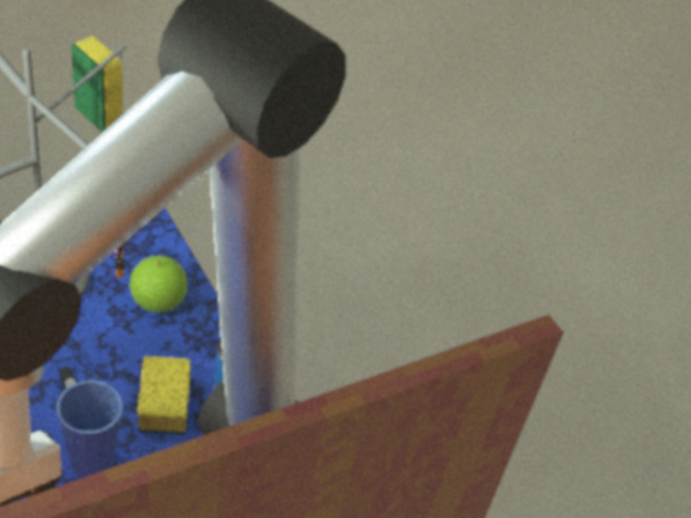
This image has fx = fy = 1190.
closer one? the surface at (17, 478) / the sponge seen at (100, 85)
That's the surface at (17, 478).
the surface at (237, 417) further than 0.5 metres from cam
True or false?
true
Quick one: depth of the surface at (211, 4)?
The surface at (211, 4) sits about 0.833 metres away.
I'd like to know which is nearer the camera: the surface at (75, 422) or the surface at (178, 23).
It looks like the surface at (178, 23) is nearer.
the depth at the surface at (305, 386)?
Around 2.516 metres.
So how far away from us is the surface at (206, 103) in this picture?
Estimated at 0.830 metres.
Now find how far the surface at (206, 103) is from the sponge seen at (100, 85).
Around 0.626 metres.
